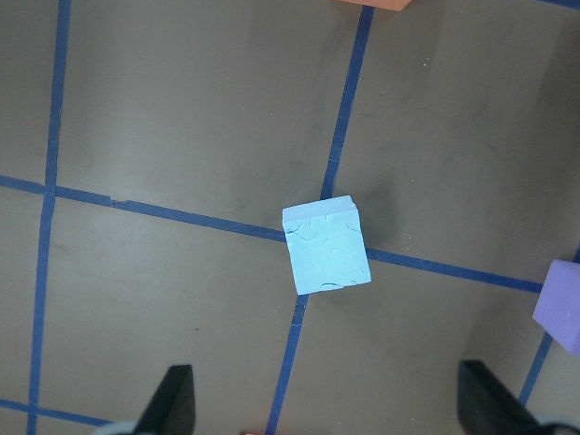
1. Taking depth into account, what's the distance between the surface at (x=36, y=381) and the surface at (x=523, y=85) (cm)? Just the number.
53.4
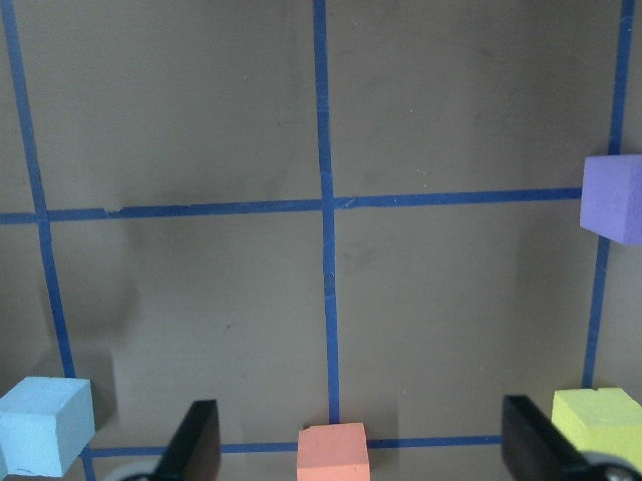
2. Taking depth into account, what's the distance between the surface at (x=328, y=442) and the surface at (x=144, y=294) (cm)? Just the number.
21.1
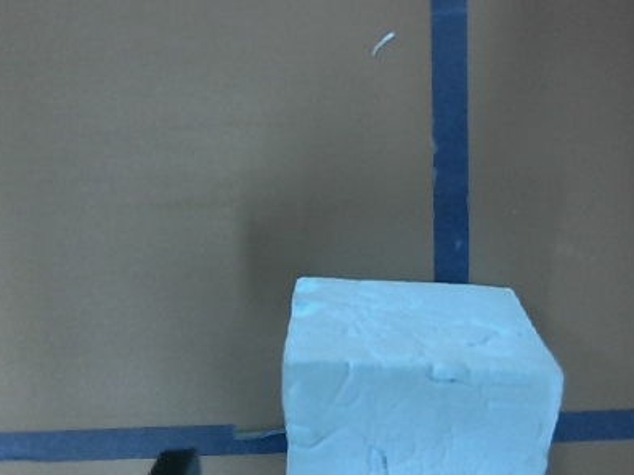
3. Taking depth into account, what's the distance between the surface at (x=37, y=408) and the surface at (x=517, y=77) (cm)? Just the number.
16.6
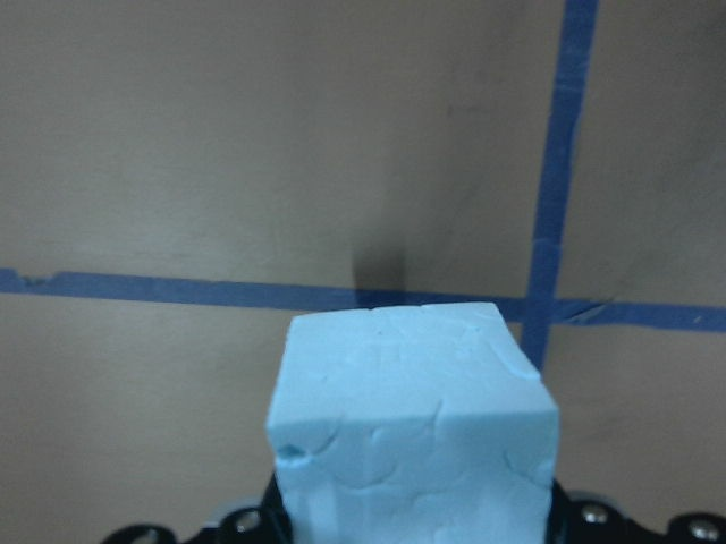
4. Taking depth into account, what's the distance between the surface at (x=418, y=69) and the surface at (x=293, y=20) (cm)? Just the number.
4.0
